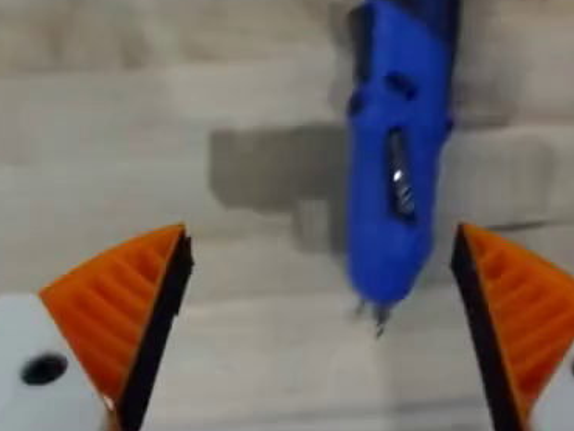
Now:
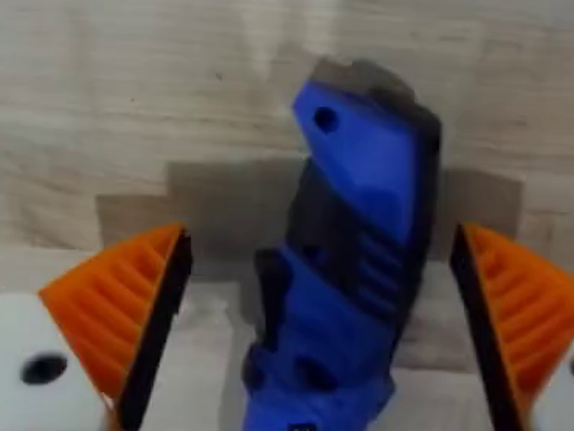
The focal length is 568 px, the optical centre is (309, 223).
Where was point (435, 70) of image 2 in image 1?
out of view
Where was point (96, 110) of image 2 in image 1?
out of view
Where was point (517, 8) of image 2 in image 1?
out of view
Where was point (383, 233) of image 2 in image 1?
out of view
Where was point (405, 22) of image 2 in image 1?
out of view
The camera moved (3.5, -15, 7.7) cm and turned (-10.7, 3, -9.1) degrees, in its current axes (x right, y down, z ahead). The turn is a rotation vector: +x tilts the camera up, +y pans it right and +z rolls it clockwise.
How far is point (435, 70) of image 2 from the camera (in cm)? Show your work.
In image 1: out of view, so can't triangulate
Depth ≈ 18.6 cm
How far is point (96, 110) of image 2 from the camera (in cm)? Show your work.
In image 1: out of view, so can't triangulate
Depth ≈ 19.1 cm
